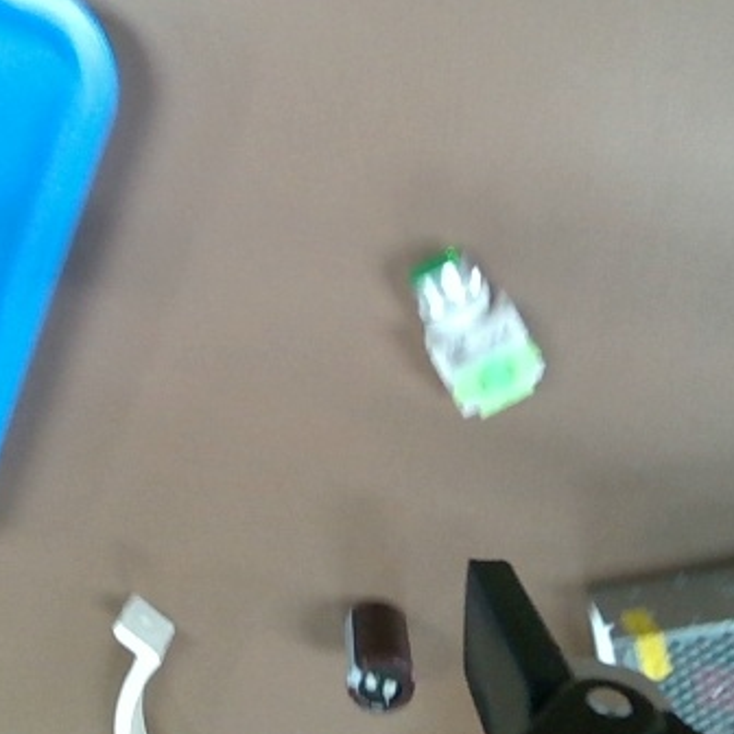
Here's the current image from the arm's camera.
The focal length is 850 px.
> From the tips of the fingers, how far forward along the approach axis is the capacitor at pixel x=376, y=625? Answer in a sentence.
Along where the gripper points, the separation between its tips and the capacitor at pixel x=376, y=625 is 212 mm.
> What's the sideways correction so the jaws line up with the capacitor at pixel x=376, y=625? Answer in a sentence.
The lateral move that lines the hand up with the capacitor at pixel x=376, y=625 is 59 mm right.
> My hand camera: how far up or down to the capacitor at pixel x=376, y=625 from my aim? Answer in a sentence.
The vertical component of the capacitor at pixel x=376, y=625's offset from the gripper axis, in the wrist image, is 112 mm down.
